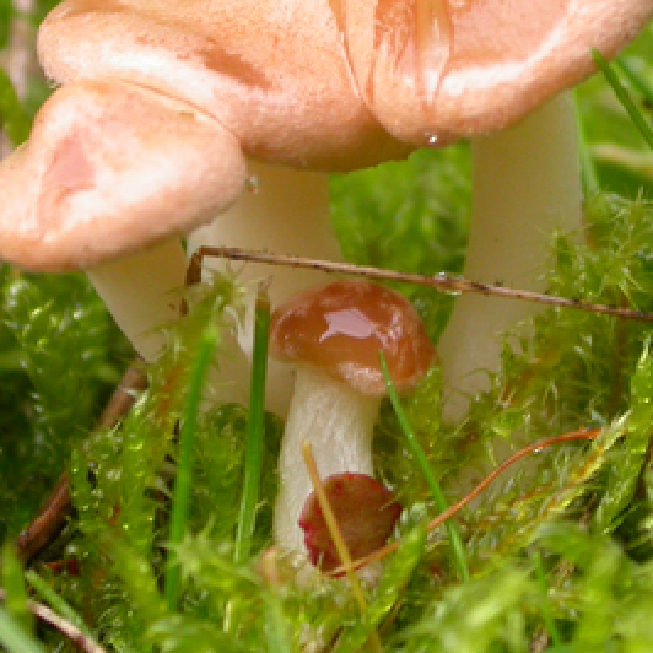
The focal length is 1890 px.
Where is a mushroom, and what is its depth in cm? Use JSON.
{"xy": [502, 30], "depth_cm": 11.0}
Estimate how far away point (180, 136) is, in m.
0.11
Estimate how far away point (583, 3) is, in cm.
10.9
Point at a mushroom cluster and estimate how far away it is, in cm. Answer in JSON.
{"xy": [342, 99], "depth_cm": 11.4}
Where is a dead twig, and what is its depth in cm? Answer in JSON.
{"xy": [497, 290], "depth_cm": 12.4}
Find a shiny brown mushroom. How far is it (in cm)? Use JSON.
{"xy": [340, 384], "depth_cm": 12.2}
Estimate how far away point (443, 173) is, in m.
0.16
